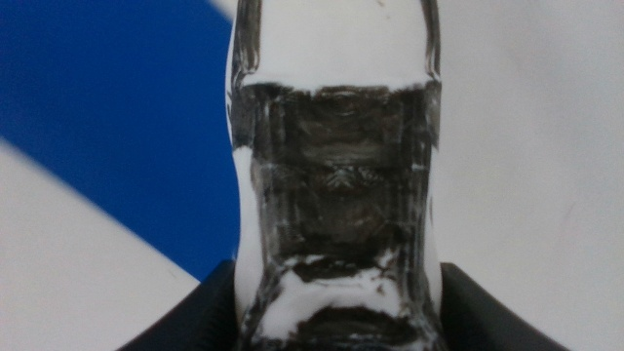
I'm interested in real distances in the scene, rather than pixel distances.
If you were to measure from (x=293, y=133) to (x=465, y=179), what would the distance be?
18.1cm

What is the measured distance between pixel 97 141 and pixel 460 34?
0.180 m

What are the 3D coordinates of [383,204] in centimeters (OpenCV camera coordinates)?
(1.6, 0.6, 9.6)

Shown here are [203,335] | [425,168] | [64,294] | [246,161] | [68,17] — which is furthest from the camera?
[425,168]

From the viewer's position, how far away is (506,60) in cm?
23.5

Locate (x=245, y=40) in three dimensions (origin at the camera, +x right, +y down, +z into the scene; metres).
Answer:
(-0.016, -0.032, 0.107)

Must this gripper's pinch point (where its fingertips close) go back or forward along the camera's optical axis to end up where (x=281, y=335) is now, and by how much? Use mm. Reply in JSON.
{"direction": "back", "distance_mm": 29}

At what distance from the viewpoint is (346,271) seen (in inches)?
3.63

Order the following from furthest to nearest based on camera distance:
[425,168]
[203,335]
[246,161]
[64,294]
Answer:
[425,168] → [64,294] → [246,161] → [203,335]

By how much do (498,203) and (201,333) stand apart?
223 mm

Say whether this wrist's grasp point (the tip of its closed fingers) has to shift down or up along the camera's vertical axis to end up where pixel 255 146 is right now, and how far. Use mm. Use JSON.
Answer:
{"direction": "up", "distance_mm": 38}

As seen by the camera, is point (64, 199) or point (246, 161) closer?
point (246, 161)

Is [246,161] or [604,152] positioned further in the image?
[604,152]

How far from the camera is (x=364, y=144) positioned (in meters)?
0.095

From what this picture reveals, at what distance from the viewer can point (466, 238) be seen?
264 millimetres

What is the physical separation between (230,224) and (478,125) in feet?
0.469

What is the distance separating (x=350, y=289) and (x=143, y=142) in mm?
138

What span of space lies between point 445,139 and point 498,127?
0.033 metres

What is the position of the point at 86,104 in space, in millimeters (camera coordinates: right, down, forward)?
(-94, -29, 186)

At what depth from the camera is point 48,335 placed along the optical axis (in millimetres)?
207

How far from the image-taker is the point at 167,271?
8.42 inches

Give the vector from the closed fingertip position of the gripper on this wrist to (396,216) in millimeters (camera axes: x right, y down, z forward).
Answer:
(35, -11, 99)

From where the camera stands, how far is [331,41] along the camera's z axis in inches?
3.77

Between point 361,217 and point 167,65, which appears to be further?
point 167,65

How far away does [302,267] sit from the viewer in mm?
92

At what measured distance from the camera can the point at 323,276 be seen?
0.301 ft

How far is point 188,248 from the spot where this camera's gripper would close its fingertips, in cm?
11.5
